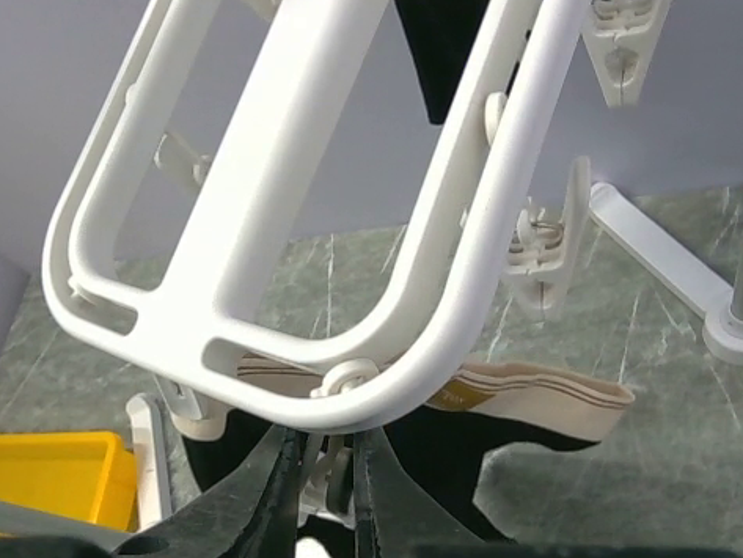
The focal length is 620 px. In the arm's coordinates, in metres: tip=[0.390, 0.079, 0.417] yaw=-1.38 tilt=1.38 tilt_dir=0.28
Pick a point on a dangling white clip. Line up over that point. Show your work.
Dangling white clip: at (622, 38)
Going straight down, the gripper lands at: (327, 429)
Gap right in the picture ~ 0.088 m
Gap up in the picture ~ 0.118 m
Picture right, in the arm's axes = (cos(yaw), sin(yaw)) = (cos(-1.38), sin(-1.38)) = (0.190, -0.982)
Picture up, in the arm's axes = (-sin(yaw), cos(yaw)) = (0.982, 0.190)
Move = gap right * picture right + gap up * picture up = 0.088 * (0.190, -0.982) + 0.118 * (0.982, 0.190) = (0.133, -0.064) m
Target = tip + move = (0.390, 0.079) + (0.133, -0.064) = (0.523, 0.015) m
Length of the move = sqrt(0.133**2 + (-0.064)**2) = 0.148 m
Lined up before the move (within 0.02 m)? 0.148 >= 0.02, so no
